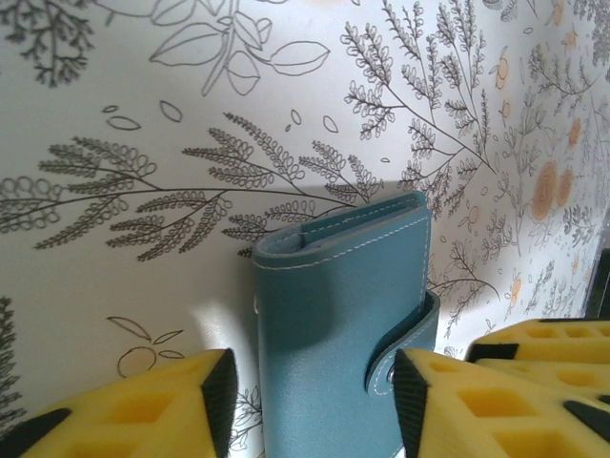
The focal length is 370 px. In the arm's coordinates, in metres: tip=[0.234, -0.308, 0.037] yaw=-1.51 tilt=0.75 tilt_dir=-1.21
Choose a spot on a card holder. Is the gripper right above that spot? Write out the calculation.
Card holder: pixel (344, 301)
Going straight down, the gripper lands at: (302, 357)
Error right in the picture ≈ 0.014 m
Error up in the picture ≈ 0.012 m
Picture right, in the arm's axes = (cos(yaw), sin(yaw)) = (cos(-1.51), sin(-1.51)) = (0.061, -0.998)
Picture up, in the arm's axes = (-sin(yaw), cos(yaw)) = (0.998, 0.061)
Move = error right · picture right + error up · picture up = 0.014 · (0.061, -0.998) + 0.012 · (0.998, 0.061) = (0.013, -0.013) m
New position = tip + move = (0.234, -0.308) + (0.013, -0.013) = (0.247, -0.321) m
Distance to move = √(0.013² + (-0.013)²) = 0.018 m
Lined up (within 0.02 m)? 0.018 < 0.02, so yes
